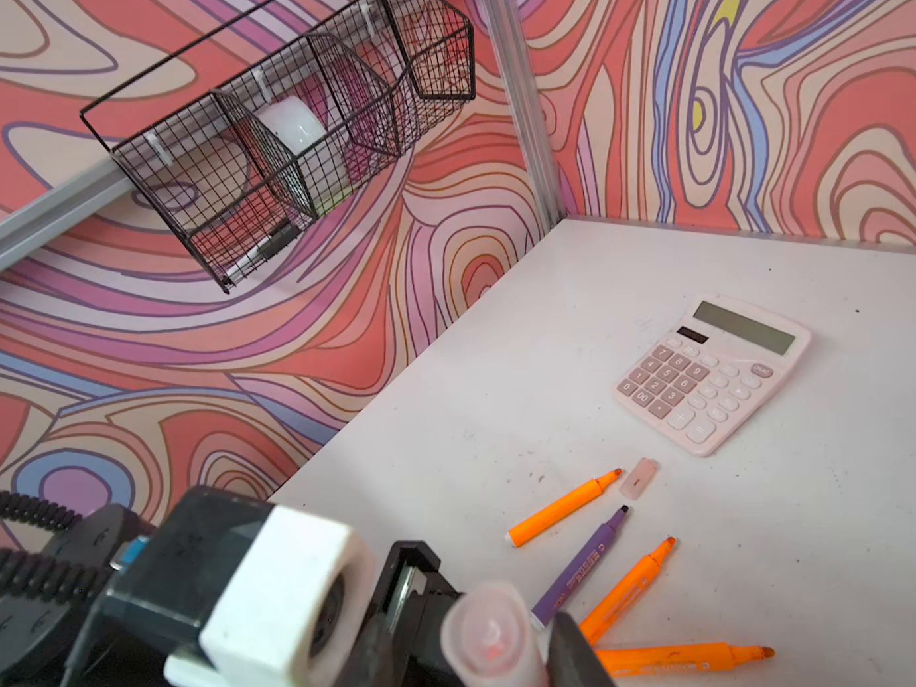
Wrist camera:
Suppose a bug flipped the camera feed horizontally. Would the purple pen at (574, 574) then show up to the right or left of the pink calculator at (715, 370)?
right
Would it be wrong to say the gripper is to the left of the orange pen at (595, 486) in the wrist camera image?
no
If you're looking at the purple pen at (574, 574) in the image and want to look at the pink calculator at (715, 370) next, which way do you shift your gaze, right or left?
right
